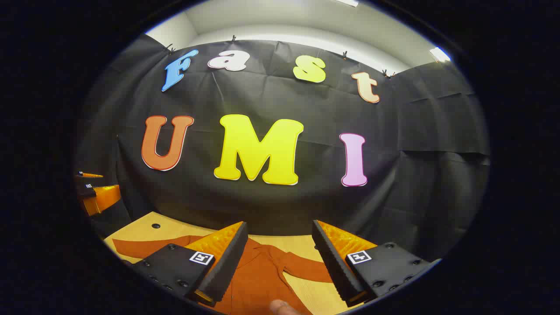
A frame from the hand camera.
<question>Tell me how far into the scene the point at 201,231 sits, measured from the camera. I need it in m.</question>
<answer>about 0.559 metres</answer>
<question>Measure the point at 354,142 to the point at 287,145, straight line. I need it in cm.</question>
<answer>about 39.1 centimetres</answer>
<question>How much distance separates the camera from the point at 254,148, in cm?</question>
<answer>about 58.2 centimetres</answer>
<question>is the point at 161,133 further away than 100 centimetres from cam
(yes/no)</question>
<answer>no</answer>
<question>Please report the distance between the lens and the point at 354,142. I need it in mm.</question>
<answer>about 703 millimetres</answer>
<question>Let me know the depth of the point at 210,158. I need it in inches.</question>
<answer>about 21.4 inches</answer>
